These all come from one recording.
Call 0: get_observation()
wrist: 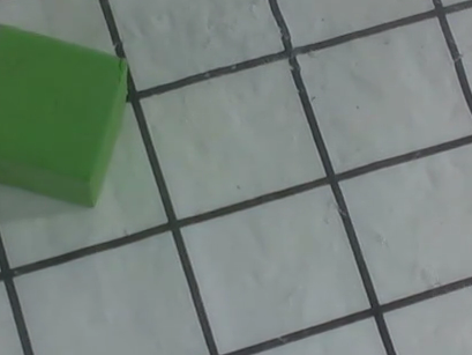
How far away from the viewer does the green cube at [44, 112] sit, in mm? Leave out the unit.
261
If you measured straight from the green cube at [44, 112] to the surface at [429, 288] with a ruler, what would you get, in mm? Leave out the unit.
121
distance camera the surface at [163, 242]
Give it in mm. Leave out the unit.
293
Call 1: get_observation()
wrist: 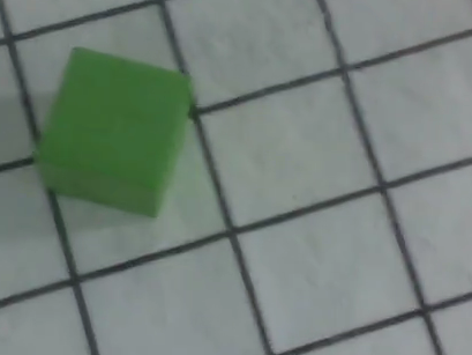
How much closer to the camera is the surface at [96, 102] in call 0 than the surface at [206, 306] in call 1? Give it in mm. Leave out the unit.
42
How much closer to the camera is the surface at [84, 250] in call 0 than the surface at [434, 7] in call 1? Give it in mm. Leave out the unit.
49
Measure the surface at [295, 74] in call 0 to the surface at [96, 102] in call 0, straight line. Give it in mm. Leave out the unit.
72
